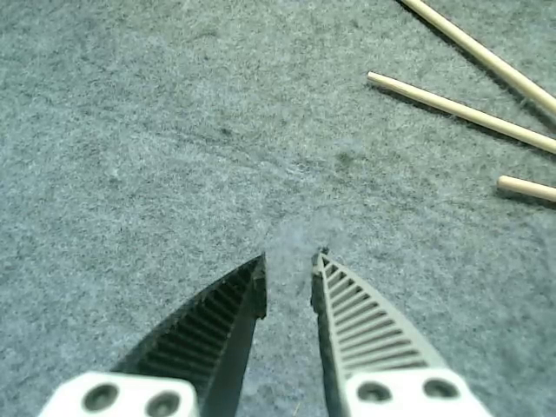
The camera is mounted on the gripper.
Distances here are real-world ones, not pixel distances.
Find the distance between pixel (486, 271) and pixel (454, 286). About 1.5 centimeters.
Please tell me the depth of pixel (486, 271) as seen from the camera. About 16.7 centimeters.
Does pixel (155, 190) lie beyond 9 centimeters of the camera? Yes.
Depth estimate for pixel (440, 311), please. About 16.3 centimeters.
